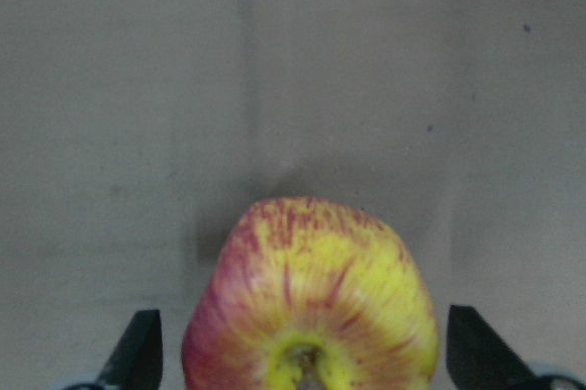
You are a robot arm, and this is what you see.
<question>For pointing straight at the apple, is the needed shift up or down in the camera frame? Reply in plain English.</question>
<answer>Needs to go up.</answer>
